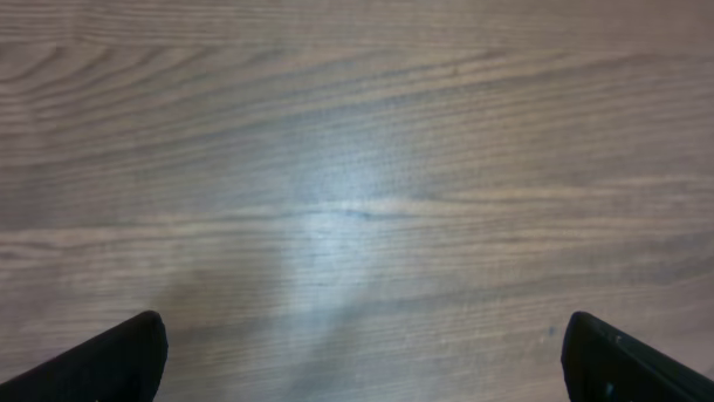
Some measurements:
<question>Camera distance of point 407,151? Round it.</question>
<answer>11 inches.</answer>
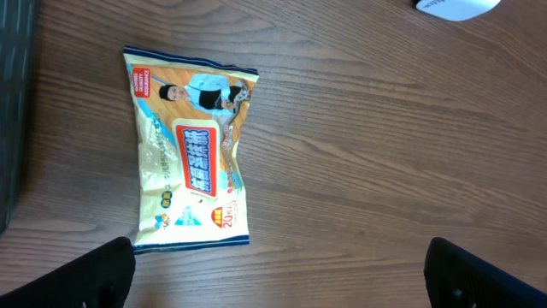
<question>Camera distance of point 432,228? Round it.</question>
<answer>19 inches.</answer>
